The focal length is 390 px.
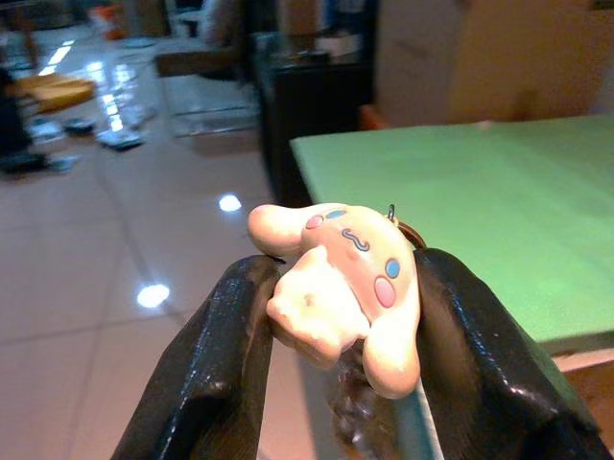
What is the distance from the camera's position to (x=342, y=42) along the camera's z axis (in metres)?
1.02

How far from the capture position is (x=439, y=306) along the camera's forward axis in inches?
3.07

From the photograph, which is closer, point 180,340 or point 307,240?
point 180,340

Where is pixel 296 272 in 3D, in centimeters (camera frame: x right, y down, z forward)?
(-0.3, 1.0, 8.8)

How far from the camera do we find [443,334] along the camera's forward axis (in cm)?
7.5

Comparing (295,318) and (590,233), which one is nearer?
(295,318)

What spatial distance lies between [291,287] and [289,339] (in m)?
0.01

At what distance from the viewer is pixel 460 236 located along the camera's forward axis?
42.7 cm

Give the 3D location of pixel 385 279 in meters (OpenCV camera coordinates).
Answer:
(0.016, 0.011, 0.083)

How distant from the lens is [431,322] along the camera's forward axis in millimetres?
81

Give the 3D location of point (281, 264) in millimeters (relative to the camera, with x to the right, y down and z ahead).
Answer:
(-7, 9, 100)

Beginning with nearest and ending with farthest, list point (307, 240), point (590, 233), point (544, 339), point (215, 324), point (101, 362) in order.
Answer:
point (215, 324)
point (307, 240)
point (544, 339)
point (590, 233)
point (101, 362)

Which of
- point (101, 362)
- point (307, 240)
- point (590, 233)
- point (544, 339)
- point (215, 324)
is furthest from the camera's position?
point (101, 362)

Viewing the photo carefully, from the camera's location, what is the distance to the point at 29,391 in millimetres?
864

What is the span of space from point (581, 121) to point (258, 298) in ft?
2.97

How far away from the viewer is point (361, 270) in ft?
0.28

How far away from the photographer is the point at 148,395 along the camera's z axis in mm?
60

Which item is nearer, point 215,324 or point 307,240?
point 215,324

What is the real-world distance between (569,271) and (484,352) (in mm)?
386

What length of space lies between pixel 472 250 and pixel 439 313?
0.36 m

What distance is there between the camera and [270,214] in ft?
0.36

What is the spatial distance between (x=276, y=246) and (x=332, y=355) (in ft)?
0.11
